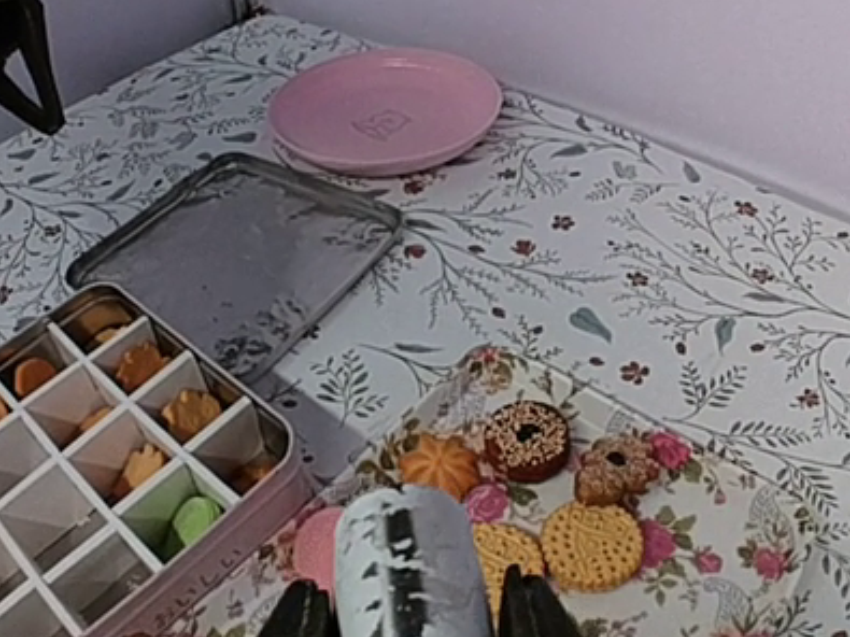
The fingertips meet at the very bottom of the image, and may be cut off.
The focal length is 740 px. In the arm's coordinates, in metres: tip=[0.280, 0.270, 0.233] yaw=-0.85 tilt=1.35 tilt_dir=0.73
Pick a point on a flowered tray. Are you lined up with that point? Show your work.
Flowered tray: at (762, 582)
Where the gripper would land if lowered straight down: (417, 607)
Gap right in the image ~ 0.152 m
Gap up in the image ~ 0.086 m
Image right, in the arm's axes = (cos(yaw), sin(yaw)) = (cos(-0.85), sin(-0.85)) = (0.660, -0.751)
Image up, in the arm's axes = (-sin(yaw), cos(yaw)) = (0.751, 0.660)
Move = gap right * image right + gap up * image up = 0.152 * (0.660, -0.751) + 0.086 * (0.751, 0.660) = (0.165, -0.057) m
Target = tip + move = (0.280, 0.270) + (0.165, -0.057) = (0.445, 0.213) m
Length of the move = sqrt(0.165**2 + (-0.057)**2) = 0.175 m
Lined up (within 0.02 m)? 0.175 >= 0.02, so no
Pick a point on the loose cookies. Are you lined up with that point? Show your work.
Loose cookies: at (597, 541)
Where the gripper would land if lowered straight down: (417, 607)
Gap right in the image ~ 0.073 m
Gap up in the image ~ 0.116 m
Image right, in the arm's axes = (cos(yaw), sin(yaw)) = (cos(-0.85), sin(-0.85)) = (0.660, -0.751)
Image up, in the arm's axes = (-sin(yaw), cos(yaw)) = (0.751, 0.660)
Move = gap right * image right + gap up * image up = 0.073 * (0.660, -0.751) + 0.116 * (0.751, 0.660) = (0.135, 0.022) m
Target = tip + move = (0.280, 0.270) + (0.135, 0.022) = (0.415, 0.292) m
Length of the move = sqrt(0.135**2 + 0.022**2) = 0.137 m
Lined up (within 0.02 m)? 0.137 >= 0.02, so no
